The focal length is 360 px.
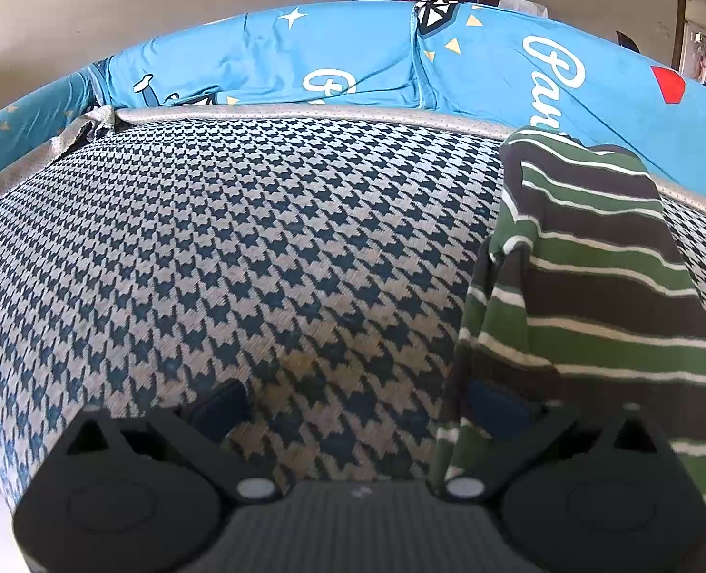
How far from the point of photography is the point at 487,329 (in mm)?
164

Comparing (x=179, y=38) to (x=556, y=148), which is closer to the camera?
(x=556, y=148)

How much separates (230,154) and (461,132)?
26.6 centimetres

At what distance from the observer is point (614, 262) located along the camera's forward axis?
0.629 feet

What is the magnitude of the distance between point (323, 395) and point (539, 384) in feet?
0.33

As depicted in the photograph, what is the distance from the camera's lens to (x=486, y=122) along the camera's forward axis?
375 mm

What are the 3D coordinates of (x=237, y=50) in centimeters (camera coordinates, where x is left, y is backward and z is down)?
(18.5, -45.0, -37.6)

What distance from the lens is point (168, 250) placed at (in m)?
0.24

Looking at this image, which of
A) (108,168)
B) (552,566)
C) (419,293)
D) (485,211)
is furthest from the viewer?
(108,168)

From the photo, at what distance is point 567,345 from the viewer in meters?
0.16

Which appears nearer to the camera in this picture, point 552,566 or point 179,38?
point 552,566

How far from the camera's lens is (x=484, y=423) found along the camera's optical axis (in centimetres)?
11.1

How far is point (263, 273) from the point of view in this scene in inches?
8.63

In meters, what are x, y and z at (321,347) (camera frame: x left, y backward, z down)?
(0.015, -0.173, 0.030)

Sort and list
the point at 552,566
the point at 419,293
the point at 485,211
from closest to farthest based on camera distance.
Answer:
the point at 552,566, the point at 419,293, the point at 485,211

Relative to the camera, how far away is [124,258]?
239 millimetres

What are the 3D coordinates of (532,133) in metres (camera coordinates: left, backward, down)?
(-0.174, -0.293, -0.152)

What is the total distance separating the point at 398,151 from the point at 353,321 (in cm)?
21.8

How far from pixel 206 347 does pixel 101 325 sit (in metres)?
0.09

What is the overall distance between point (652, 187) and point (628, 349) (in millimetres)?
213

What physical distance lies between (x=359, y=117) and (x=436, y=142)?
121 millimetres

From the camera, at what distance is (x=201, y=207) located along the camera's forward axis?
286mm

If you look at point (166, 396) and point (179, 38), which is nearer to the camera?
point (166, 396)
